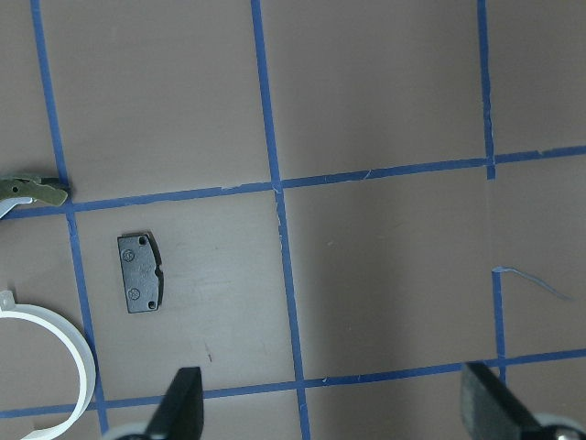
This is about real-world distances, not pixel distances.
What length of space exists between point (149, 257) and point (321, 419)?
11.10 inches

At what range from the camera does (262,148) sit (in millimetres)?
479

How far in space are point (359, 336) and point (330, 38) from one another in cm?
34.0

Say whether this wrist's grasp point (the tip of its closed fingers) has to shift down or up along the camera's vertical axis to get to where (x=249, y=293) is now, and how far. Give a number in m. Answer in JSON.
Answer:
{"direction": "down", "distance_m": 0.027}

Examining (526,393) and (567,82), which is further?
(526,393)

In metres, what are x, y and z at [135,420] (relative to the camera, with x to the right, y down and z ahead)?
(-0.195, 0.241, 0.514)

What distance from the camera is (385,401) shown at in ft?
1.675

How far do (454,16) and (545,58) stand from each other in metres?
0.111

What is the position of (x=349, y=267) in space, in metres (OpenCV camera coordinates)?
(0.063, 0.053, 0.493)

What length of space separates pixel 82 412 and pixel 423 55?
56.4cm

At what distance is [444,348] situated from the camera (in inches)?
19.81

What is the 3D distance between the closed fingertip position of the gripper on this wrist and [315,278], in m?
0.335

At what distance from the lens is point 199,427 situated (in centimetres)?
14.0

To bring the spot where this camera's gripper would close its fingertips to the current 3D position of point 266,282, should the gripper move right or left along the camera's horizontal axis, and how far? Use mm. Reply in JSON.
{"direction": "left", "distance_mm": 46}

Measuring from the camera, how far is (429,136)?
0.477 metres

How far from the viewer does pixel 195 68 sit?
470 mm

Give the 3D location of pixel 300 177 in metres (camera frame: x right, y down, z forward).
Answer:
(0.006, -0.050, 0.482)

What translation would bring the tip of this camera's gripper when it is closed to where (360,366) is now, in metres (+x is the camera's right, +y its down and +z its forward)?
(0.065, 0.115, 0.346)

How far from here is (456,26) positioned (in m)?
0.464

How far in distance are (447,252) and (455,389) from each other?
6.57 inches

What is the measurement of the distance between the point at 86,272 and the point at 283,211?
0.241 metres

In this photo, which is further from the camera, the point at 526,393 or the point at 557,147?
the point at 526,393

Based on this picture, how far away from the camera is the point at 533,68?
468 millimetres

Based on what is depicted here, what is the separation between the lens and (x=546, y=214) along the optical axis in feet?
1.594
